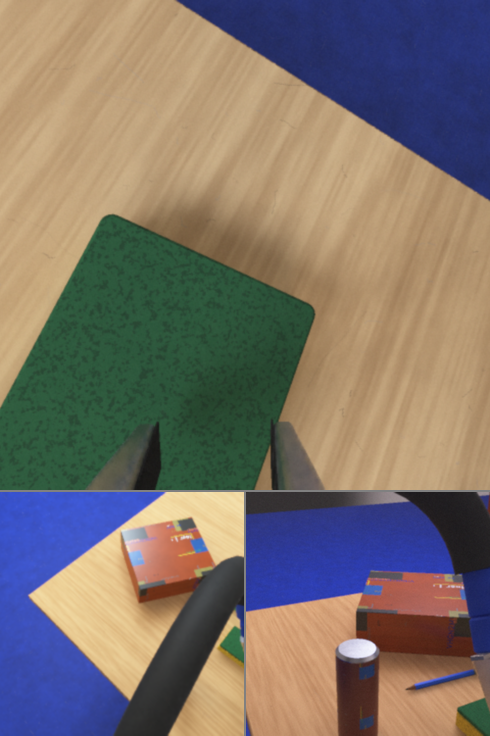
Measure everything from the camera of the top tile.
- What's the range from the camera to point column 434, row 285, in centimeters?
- around 20.7 centimeters
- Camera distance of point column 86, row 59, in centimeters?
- around 18.7 centimeters
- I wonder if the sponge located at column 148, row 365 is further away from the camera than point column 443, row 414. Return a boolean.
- false
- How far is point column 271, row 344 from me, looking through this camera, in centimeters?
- around 15.2 centimeters
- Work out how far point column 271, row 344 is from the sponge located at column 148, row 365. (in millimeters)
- around 38 millimeters
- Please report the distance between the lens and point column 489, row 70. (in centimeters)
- around 111.5 centimeters
